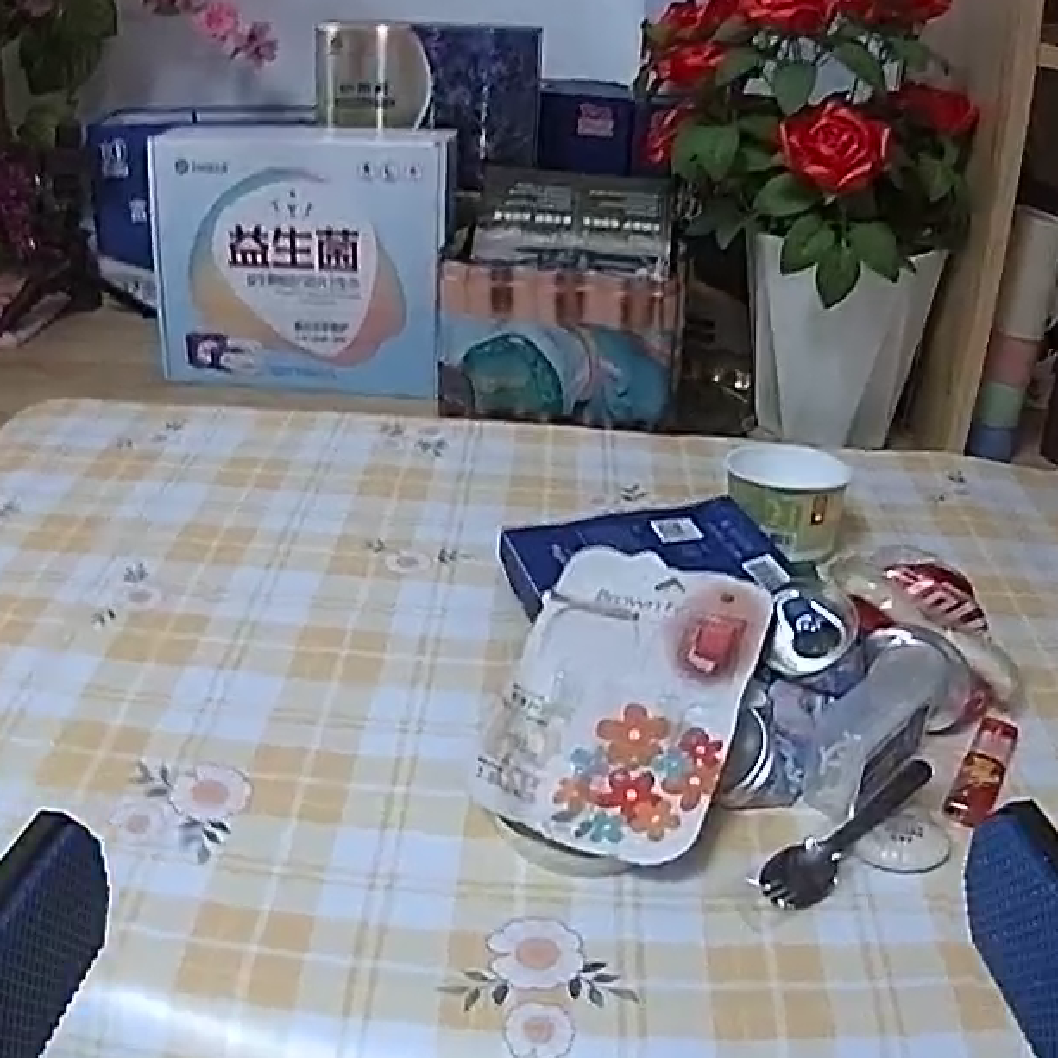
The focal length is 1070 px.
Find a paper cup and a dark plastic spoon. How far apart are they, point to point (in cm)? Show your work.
Paper cup: pixel (786, 494), depth ≈ 65.0 cm
Dark plastic spoon: pixel (815, 860), depth ≈ 43.9 cm
Gap in the image plane ≈ 16.7 cm
Depth gap = 65.0 - 43.9 = 21.1 cm
Straight-line distance = √(gap in the image plane² + depth gap²) = √(16.7² + 21.1²) = 26.9 cm
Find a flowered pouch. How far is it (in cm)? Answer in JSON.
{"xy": [622, 727], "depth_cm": 47.6}
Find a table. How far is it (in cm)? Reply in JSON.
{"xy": [259, 1020], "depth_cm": 36.6}
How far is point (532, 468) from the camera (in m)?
0.785
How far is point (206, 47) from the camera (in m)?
1.099
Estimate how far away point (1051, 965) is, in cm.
8.8
